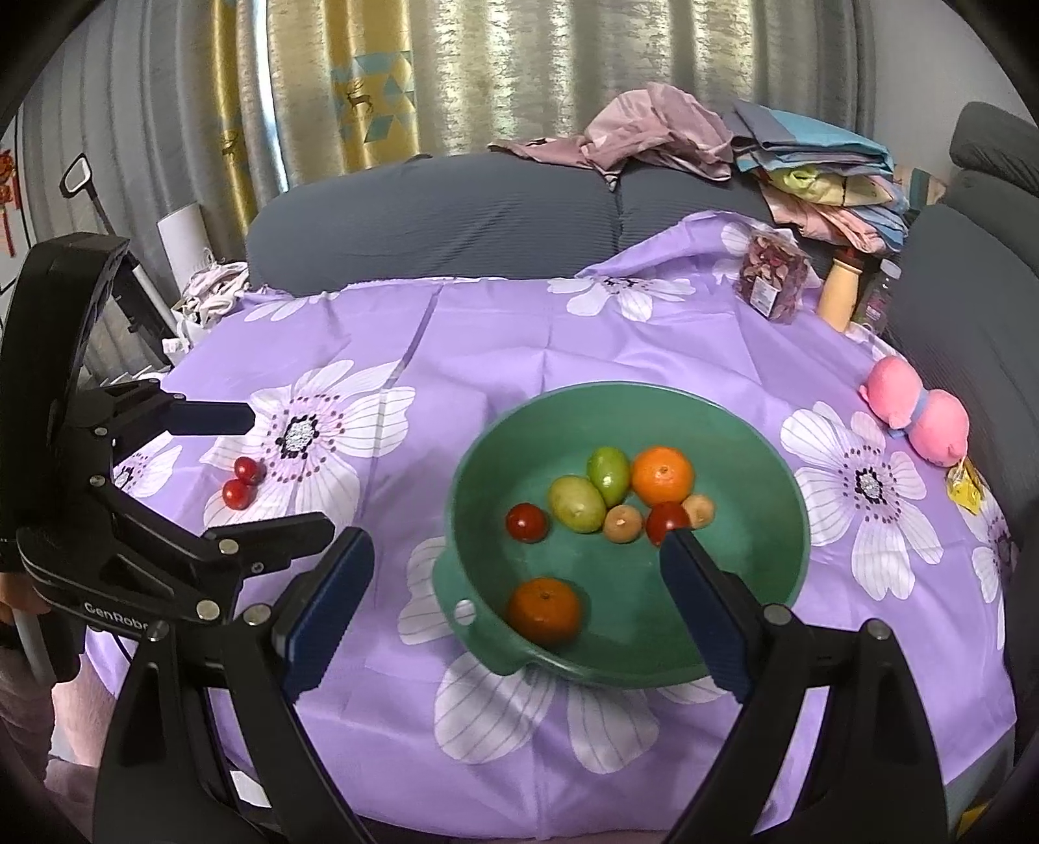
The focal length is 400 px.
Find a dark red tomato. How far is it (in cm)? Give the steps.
Pixel: (525, 522)
Endpoints: (506, 522), (547, 522)
Apparent size = 547 - 506 = 41 px
Actual size ≈ 2.8 cm
Depth = focal length * actual size / apparent size = 400 * 2.8 / 41 = 27.3 cm
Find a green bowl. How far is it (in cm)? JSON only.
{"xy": [633, 643], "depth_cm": 20.7}
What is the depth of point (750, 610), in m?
0.070
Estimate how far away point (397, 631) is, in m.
0.203
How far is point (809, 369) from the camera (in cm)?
42.0
